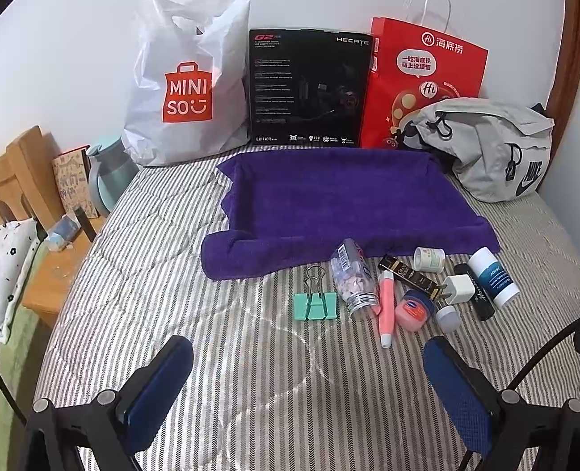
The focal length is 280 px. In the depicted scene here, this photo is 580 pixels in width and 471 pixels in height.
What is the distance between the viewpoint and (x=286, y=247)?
0.29 m

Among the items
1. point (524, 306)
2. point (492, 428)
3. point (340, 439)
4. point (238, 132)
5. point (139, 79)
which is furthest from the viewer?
point (238, 132)

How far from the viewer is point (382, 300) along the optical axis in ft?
0.85

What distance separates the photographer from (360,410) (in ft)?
0.62

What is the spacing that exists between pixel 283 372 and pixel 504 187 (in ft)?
1.53

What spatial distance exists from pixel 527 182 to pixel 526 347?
35.2 cm

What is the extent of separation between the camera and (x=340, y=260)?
0.919ft

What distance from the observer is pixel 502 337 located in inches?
8.85

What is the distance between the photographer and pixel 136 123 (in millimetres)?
422

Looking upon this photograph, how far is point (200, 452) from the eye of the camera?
163 millimetres

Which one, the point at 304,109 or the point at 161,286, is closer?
the point at 161,286

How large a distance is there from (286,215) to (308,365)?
202mm

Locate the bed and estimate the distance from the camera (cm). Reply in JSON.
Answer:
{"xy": [268, 396], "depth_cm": 20.3}

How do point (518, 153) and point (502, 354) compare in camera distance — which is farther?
point (518, 153)

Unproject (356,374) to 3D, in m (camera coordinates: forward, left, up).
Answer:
(0.216, -0.058, -0.122)

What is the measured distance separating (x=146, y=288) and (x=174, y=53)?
14.27 inches

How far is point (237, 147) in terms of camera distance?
0.52m

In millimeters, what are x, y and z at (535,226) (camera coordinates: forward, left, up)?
(373, -472, 31)
